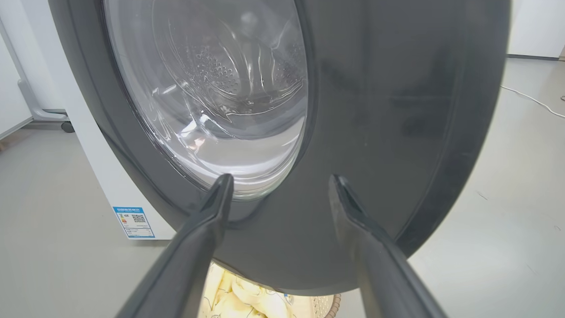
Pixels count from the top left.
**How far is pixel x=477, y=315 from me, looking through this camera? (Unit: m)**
Roughly 0.505 m from the viewpoint.

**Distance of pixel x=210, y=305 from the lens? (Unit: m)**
Somewhere near 0.440 m.

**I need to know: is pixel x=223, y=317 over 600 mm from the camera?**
Nope

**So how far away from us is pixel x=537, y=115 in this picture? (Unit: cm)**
About 133.4 cm.

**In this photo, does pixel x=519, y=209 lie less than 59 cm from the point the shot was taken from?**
Nope

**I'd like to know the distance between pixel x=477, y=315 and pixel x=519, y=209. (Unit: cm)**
The distance is about 43.8 cm.

